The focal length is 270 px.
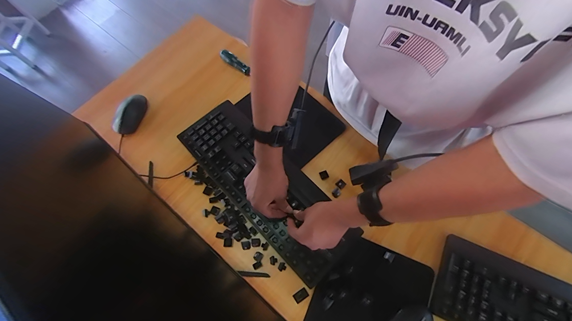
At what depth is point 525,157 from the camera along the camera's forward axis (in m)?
0.237

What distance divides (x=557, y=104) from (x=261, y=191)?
0.384 metres

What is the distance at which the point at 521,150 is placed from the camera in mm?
240

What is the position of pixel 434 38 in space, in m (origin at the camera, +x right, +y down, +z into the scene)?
(0.140, -0.114, 0.251)

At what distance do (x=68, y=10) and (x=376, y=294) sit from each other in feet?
7.567

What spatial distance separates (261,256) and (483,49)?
1.539 ft

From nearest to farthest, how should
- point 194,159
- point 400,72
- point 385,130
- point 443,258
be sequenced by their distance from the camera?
1. point 400,72
2. point 385,130
3. point 443,258
4. point 194,159

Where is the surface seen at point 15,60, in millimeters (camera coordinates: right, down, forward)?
(-1559, -579, 1538)

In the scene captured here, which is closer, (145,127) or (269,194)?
(269,194)

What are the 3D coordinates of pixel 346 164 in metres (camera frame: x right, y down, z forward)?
(0.135, 0.009, 0.596)

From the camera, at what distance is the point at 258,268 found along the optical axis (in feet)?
1.714

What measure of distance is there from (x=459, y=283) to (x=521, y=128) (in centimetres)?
36.1

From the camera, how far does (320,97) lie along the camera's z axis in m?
0.668

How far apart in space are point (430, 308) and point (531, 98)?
40.5 cm

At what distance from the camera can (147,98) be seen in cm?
67.5

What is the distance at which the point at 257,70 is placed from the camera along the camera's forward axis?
1.191 ft

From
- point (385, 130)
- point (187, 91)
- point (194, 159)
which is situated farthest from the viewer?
point (187, 91)

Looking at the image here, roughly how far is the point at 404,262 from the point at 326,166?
245mm

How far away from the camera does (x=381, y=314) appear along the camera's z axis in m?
0.474

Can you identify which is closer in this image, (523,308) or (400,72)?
(400,72)

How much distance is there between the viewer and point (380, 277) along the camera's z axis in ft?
1.641

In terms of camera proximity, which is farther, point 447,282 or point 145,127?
point 145,127

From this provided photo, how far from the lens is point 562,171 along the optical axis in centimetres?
21.3
